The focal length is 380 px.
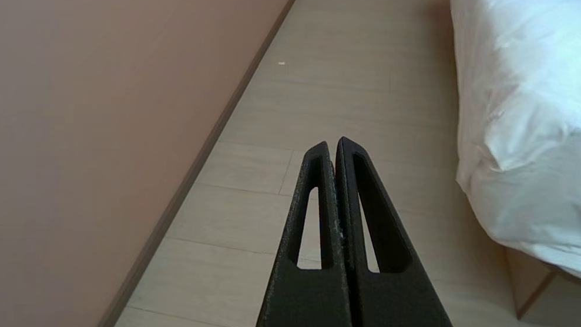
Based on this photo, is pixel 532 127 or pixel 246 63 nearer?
pixel 532 127

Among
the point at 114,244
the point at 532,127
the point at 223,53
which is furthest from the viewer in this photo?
the point at 223,53

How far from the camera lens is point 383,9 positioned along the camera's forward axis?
6.788 ft

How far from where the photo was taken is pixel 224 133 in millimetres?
1337

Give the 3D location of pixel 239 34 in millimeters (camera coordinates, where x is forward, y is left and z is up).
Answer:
(1437, 187, 479)

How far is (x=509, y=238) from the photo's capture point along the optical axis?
602 mm

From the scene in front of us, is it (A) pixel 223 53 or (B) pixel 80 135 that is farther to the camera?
(A) pixel 223 53

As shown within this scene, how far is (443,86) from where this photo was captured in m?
1.497

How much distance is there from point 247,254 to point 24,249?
0.487 meters

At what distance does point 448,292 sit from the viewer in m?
0.867

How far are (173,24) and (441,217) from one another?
2.854 feet

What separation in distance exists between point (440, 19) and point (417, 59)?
46.1 centimetres

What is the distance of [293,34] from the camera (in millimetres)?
1879

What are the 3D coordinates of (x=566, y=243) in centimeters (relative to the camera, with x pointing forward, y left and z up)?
(55.6, -41.2, -11.9)

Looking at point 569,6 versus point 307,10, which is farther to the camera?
point 307,10

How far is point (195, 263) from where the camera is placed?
0.966 m

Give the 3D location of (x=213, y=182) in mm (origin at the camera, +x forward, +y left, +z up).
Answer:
(1167, 232, -58)

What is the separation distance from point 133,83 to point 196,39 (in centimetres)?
32.6

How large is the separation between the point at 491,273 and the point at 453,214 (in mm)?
190

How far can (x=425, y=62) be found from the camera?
1.639 meters

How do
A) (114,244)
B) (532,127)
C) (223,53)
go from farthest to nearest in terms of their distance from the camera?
1. (223,53)
2. (114,244)
3. (532,127)

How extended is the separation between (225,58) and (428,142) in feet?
2.434

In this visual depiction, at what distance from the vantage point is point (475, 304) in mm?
845
